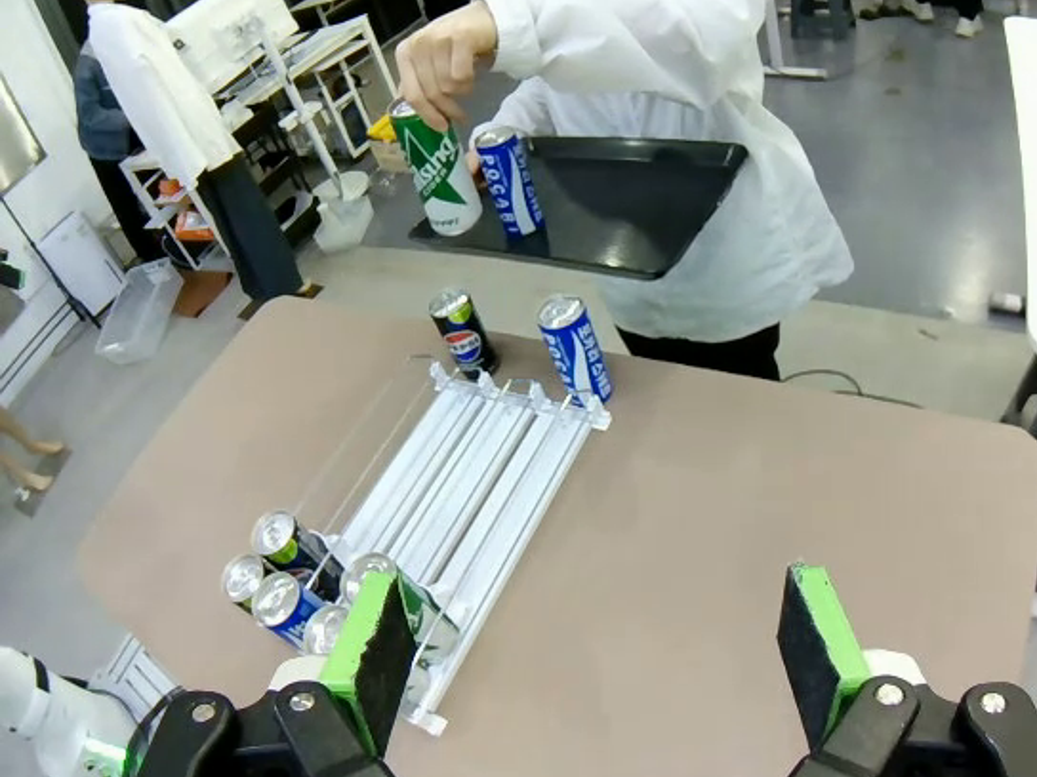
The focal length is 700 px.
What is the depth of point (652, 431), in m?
0.733
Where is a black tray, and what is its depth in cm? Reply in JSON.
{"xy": [630, 204], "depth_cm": 81.3}
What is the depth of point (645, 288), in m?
1.017
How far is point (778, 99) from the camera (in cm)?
289.8
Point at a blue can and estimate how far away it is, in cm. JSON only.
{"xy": [569, 338], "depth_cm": 70.3}
